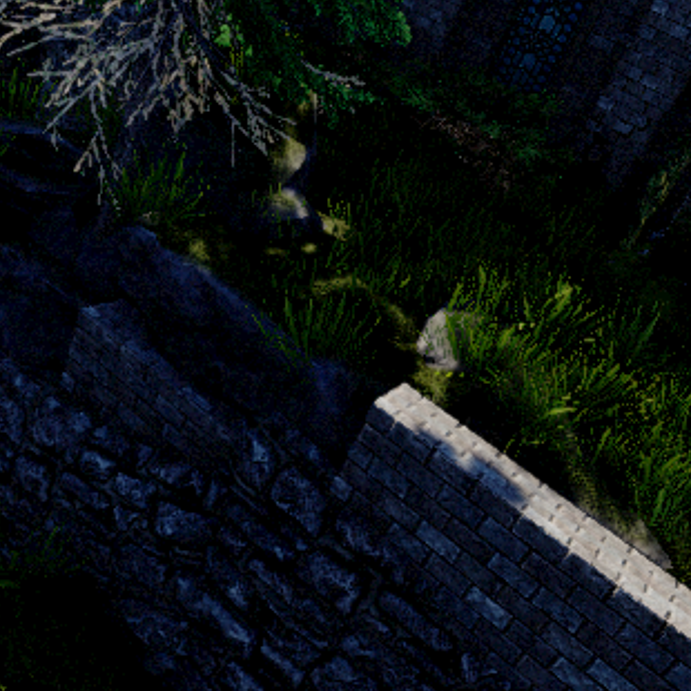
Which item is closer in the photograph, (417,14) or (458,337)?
(458,337)

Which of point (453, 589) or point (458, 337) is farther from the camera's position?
point (458, 337)

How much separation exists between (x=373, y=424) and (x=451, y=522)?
915 millimetres

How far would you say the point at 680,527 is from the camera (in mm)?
5163

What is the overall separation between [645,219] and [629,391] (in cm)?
455

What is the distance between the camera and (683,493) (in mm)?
5467

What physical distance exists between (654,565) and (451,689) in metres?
1.83

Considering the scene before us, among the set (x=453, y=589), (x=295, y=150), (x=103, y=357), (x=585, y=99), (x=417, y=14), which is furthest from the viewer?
(x=417, y=14)

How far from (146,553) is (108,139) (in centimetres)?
507

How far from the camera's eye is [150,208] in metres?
6.80

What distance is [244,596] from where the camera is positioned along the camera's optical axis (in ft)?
20.3

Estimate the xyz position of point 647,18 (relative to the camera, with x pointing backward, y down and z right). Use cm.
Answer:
(-1009, -481, 446)

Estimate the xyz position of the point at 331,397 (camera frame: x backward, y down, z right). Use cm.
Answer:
(-588, 42, -10)

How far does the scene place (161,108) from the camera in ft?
25.8

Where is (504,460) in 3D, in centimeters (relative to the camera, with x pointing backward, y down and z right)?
(-534, 86, 122)

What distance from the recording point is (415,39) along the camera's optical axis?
476 inches

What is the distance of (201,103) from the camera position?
23.9ft

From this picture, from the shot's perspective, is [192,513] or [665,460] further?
[192,513]

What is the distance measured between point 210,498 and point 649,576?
3571mm

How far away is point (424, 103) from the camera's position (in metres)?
8.67

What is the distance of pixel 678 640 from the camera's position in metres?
4.49

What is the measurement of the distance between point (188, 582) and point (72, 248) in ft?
13.2

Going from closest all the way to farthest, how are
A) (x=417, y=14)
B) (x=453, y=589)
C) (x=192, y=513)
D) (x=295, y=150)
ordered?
(x=453, y=589) → (x=192, y=513) → (x=295, y=150) → (x=417, y=14)
